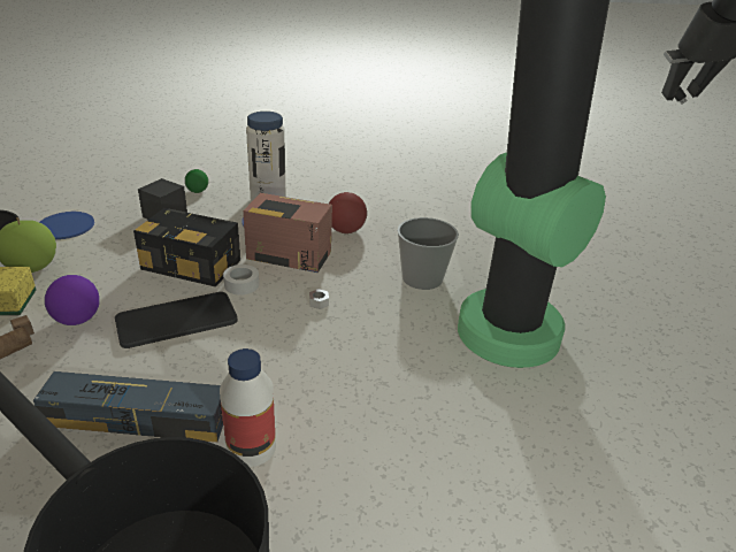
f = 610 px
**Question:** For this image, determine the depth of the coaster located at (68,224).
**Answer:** 97.6 centimetres

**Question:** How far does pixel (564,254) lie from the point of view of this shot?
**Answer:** 67.5 centimetres

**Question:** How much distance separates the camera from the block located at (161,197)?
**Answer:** 96.8 centimetres

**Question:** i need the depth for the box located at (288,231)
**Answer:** 87.5 centimetres

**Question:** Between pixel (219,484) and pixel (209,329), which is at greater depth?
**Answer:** pixel (209,329)

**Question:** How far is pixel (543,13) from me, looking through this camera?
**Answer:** 54.2 centimetres

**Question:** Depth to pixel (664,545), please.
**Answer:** 55.9 centimetres

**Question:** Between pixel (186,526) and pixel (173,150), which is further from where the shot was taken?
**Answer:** pixel (173,150)

